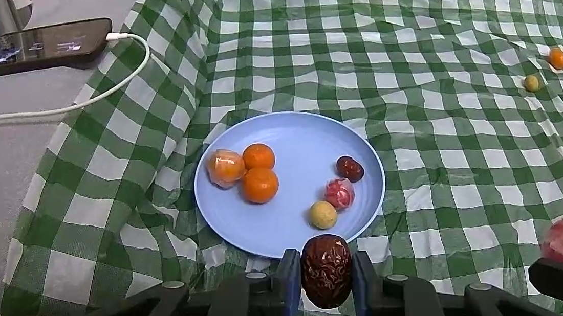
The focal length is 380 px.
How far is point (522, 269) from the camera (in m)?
0.352
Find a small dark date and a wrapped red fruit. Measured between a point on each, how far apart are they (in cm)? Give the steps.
Small dark date: at (350, 168), depth ≈ 41.7 cm
Wrapped red fruit: at (340, 194), depth ≈ 38.4 cm
Offset in the image plane ≈ 2.8 cm
Depth offset = 41.7 - 38.4 = 3.3 cm
Distance = √(offset in the image plane² + depth offset²) = √(2.8² + 3.3²) = 4.3 cm
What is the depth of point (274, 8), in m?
0.658
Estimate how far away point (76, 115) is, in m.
0.280
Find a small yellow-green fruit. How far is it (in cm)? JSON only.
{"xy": [533, 83], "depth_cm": 56.3}
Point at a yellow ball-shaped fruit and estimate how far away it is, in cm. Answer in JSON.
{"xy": [323, 215], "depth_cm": 37.1}
